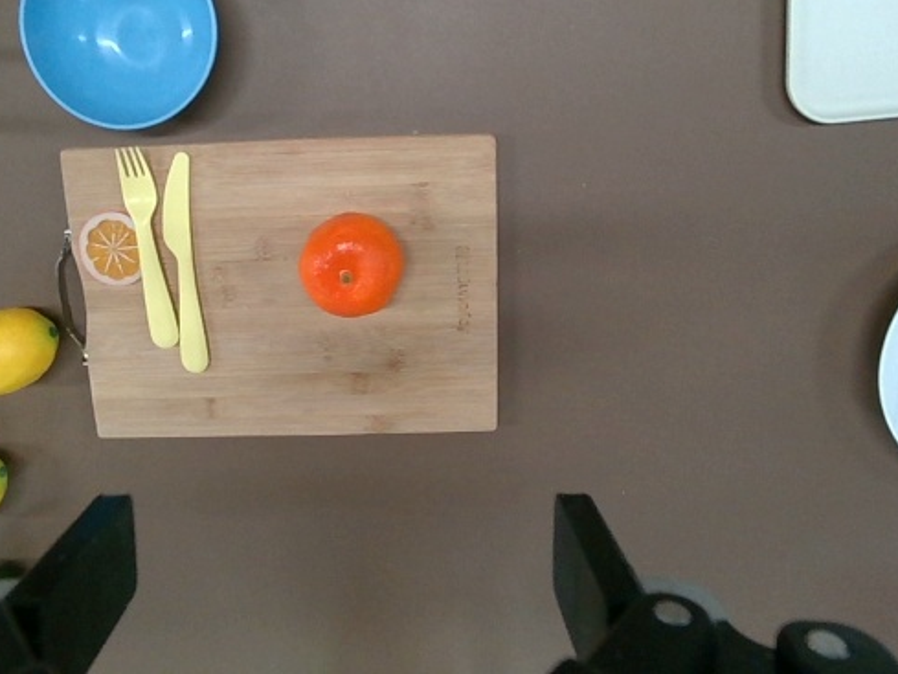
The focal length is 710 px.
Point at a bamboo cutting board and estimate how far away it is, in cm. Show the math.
Location: (294, 370)
Edges: (85, 289), (495, 283)
Size in the image = √((495 - 85)² + (289 - 283)²) = 410 px
Physical size ≈ 32.0 cm
Distance from the camera = focal length · physical size / size in the image = 710 · 32.0 / 410 = 55.4 cm
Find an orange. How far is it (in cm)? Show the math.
Location: (351, 259)
Edges: (328, 311), (375, 218)
Size in the image = √((375 - 328)² + (311 - 218)²) = 104 px
Physical size ≈ 7.4 cm
Distance from the camera = focal length · physical size / size in the image = 710 · 7.4 / 104 = 50.5 cm
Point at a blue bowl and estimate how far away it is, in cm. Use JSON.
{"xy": [118, 22], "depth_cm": 51.9}
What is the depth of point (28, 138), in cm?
54.9
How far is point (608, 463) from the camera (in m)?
0.591
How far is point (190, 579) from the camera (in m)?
0.623
